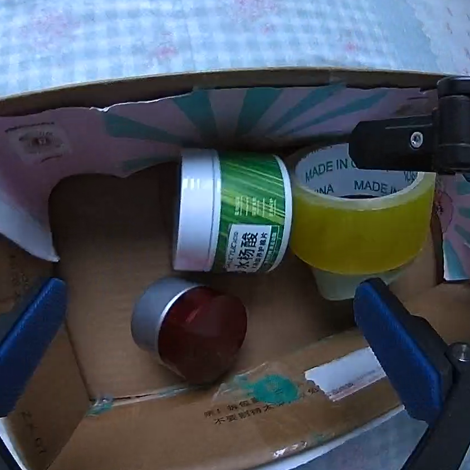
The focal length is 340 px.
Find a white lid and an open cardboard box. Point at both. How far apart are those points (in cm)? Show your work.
White lid: pixel (197, 211), depth ~ 16.5 cm
Open cardboard box: pixel (189, 447), depth ~ 12.9 cm
Offset in the image plane ~ 11.3 cm
Depth offset = 16.5 - 12.9 = 3.6 cm
Straight-line distance = sqrt(offset in the image plane**2 + depth offset**2) = sqrt(11.3**2 + 3.6**2) = 11.9 cm
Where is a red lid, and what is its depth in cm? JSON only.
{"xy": [191, 332], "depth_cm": 16.4}
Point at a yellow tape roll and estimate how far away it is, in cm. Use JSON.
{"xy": [362, 224], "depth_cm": 16.2}
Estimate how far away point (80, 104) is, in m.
0.139
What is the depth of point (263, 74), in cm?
15.0
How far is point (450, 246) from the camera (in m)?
0.236
